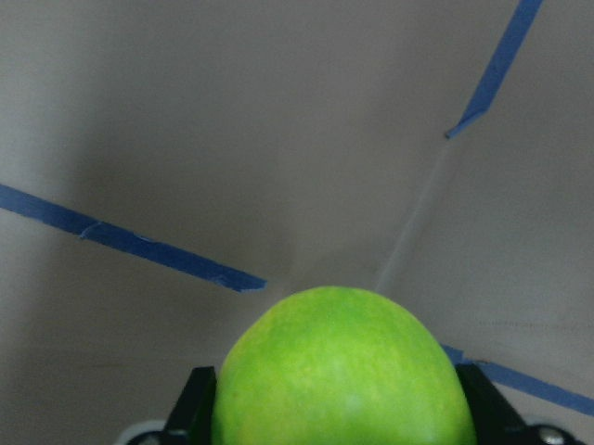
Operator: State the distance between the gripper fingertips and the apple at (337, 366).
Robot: Close to 1.1 in.
